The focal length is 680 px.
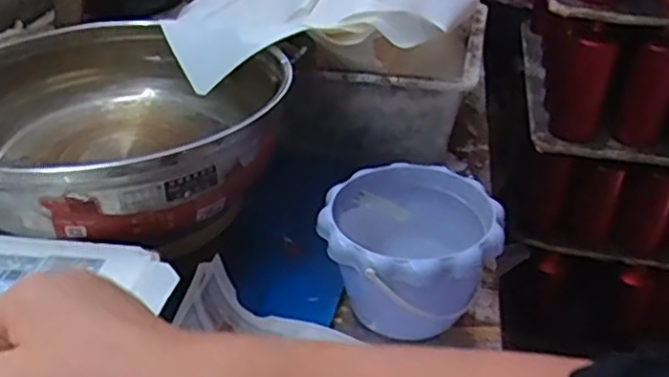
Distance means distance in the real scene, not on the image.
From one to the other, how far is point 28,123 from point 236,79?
219 millimetres

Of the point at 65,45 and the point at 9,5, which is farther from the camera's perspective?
the point at 9,5

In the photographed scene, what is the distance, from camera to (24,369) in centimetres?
31.8

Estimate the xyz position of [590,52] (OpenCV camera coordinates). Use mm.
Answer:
(399, -212, 1053)

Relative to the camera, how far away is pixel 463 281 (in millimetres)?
538

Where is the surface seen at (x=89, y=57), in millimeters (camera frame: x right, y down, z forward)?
(-262, -140, 722)

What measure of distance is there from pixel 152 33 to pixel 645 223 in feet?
2.97

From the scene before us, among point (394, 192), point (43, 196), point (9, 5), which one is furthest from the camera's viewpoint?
point (9, 5)

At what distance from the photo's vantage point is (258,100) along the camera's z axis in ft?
2.31

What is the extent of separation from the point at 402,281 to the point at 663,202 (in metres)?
0.79

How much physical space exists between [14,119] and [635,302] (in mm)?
1127

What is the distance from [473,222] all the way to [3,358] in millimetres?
406

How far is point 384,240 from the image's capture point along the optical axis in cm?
64.2

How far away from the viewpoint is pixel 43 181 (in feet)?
1.61

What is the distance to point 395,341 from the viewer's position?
2.023 ft

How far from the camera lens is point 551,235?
126.5cm

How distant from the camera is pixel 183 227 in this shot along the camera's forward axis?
555 millimetres

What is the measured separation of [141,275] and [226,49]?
0.911 ft

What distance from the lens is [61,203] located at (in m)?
0.50

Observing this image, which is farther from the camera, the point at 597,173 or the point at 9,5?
the point at 9,5

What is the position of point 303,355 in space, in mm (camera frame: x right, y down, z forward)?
(-15, 82, 331)

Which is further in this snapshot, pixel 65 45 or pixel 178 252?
pixel 65 45

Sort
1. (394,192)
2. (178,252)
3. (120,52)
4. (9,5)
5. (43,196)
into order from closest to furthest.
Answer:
(43,196) → (178,252) → (394,192) → (120,52) → (9,5)
